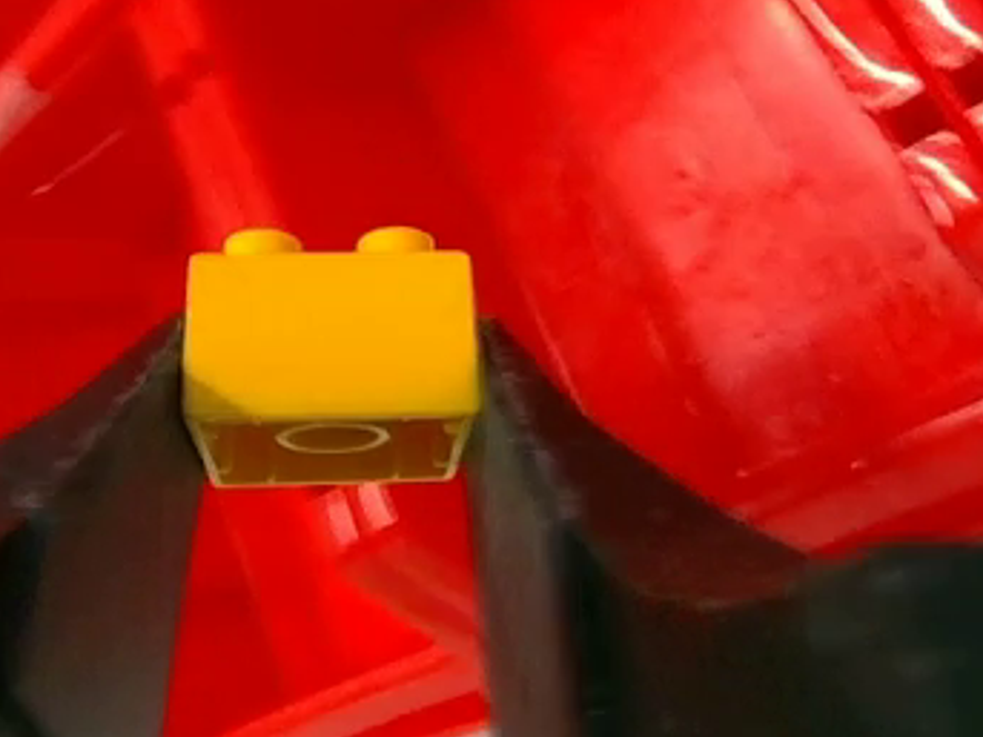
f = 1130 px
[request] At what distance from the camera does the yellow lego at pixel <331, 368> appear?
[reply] 13 centimeters from the camera.
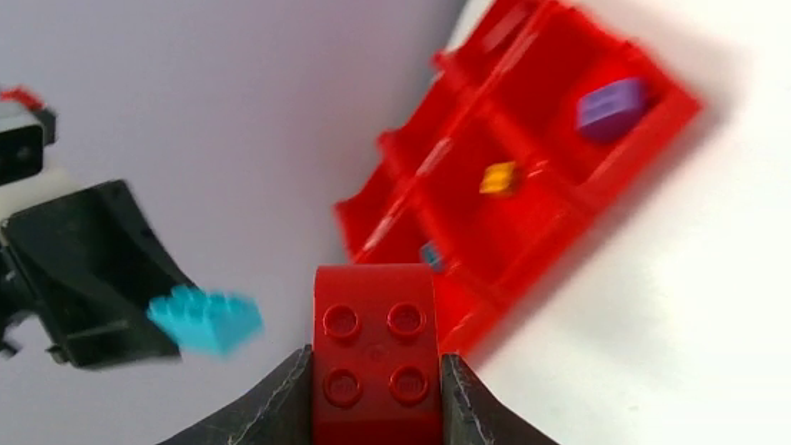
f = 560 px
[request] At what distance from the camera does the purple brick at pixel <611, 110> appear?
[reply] 49 centimeters from the camera.
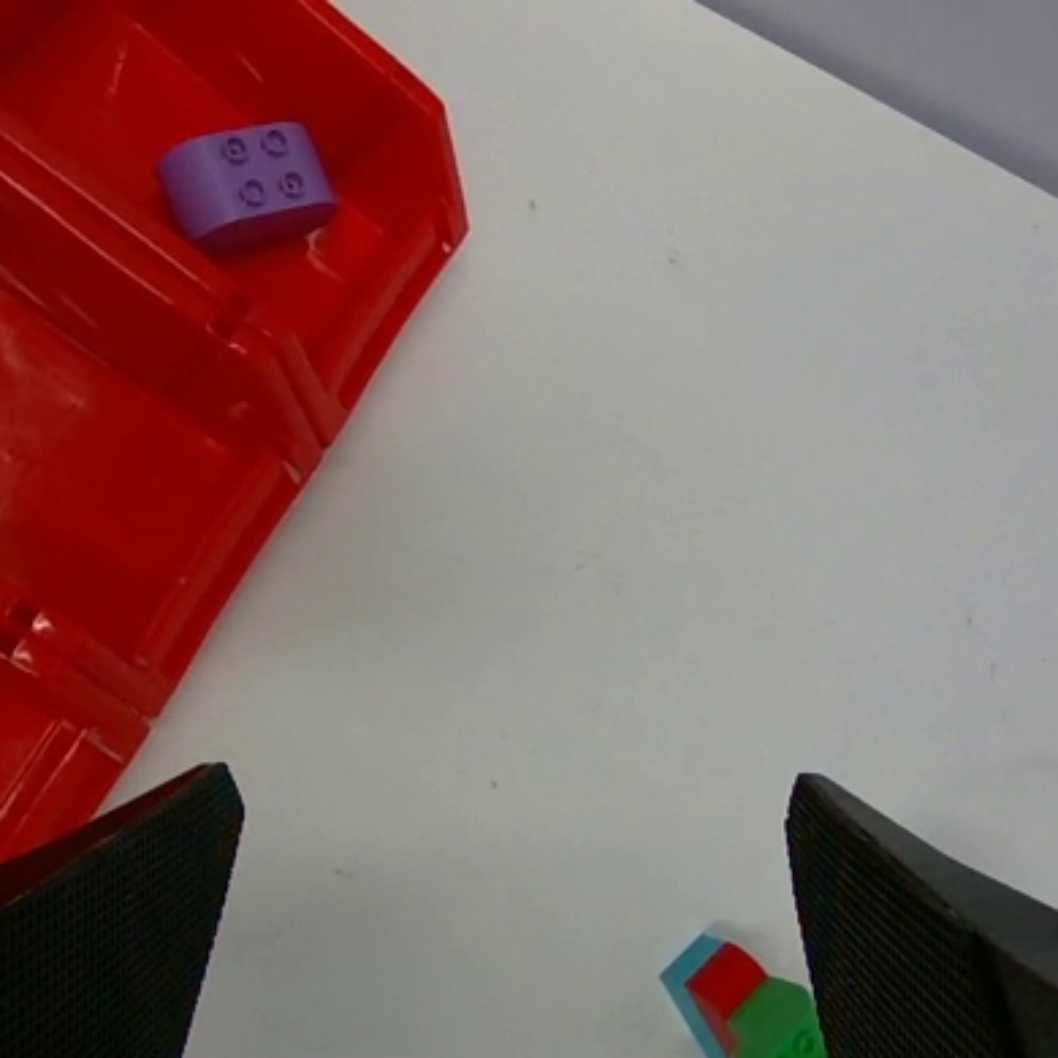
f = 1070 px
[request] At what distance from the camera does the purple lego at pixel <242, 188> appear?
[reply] 38 centimeters from the camera.
